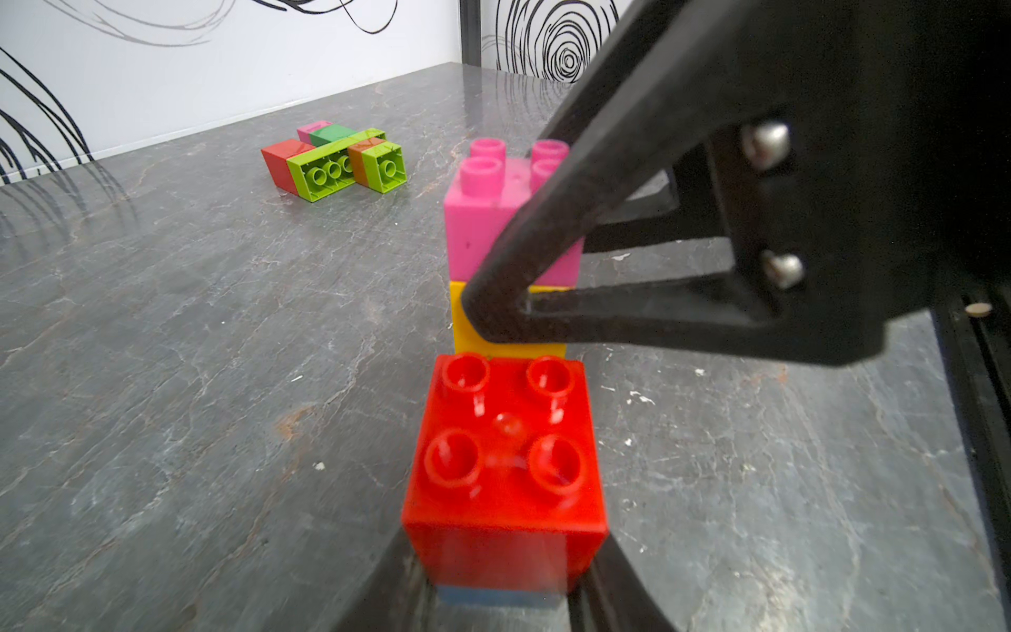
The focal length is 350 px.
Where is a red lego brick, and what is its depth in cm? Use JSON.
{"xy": [503, 519], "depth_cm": 5.9}
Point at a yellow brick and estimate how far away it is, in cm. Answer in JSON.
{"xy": [468, 341], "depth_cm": 9.6}
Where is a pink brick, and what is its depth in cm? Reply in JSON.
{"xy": [489, 189], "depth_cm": 7.9}
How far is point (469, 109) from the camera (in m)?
0.51
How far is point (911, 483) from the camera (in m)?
0.15
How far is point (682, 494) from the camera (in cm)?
15.1
